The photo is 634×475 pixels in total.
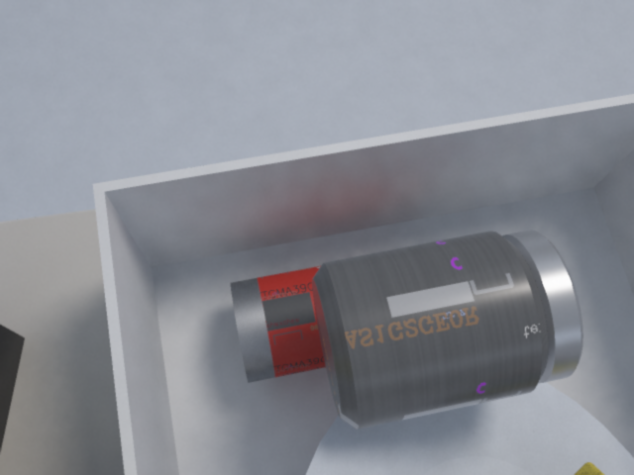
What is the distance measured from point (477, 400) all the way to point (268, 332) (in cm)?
11.6

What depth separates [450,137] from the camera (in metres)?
0.33

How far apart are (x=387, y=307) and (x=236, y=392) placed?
0.16m

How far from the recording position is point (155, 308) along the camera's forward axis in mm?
405

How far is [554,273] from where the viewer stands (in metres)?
0.28

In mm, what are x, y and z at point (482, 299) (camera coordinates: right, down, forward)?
(66, 25, 272)

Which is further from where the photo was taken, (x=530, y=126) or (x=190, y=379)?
(x=190, y=379)

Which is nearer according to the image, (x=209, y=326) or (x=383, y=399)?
(x=383, y=399)

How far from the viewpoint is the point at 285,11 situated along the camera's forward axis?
161.3cm

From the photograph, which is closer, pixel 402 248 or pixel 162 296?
pixel 402 248

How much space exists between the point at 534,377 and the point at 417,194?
146 mm

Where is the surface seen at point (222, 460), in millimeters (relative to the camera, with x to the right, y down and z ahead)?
(-53, 125, 385)

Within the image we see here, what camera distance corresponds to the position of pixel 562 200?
0.45 meters

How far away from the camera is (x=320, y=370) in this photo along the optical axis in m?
0.41

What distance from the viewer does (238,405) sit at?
0.40 m

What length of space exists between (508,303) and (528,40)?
1.49 metres

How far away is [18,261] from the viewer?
0.42 m

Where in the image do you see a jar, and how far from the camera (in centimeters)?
(446, 325), 26.9 centimeters
